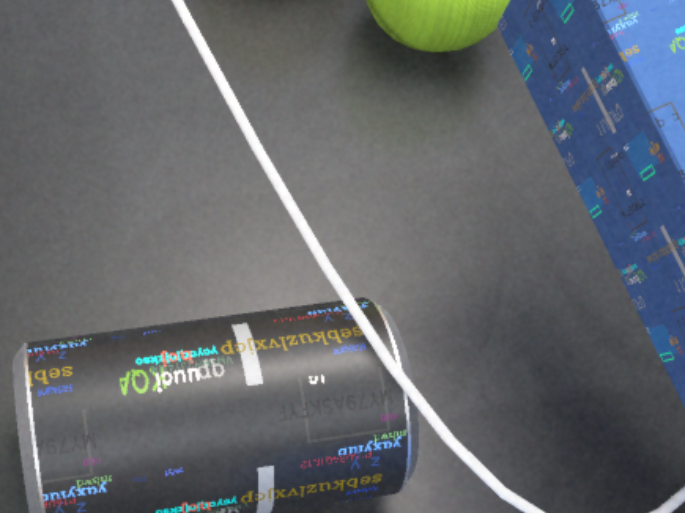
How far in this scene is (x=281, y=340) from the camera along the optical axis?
1.175 ft

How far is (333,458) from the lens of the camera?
1.159ft

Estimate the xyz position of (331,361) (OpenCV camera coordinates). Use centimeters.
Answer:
(-0.3, 3.2, 35.5)

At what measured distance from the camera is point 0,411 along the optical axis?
400 mm

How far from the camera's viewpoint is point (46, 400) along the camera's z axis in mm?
335

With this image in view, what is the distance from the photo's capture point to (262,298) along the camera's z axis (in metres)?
0.439

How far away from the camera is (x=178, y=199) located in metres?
0.458

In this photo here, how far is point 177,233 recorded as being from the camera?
0.449m

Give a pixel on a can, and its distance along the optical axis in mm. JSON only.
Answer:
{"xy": [210, 420], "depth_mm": 342}

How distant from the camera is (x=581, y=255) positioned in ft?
1.542
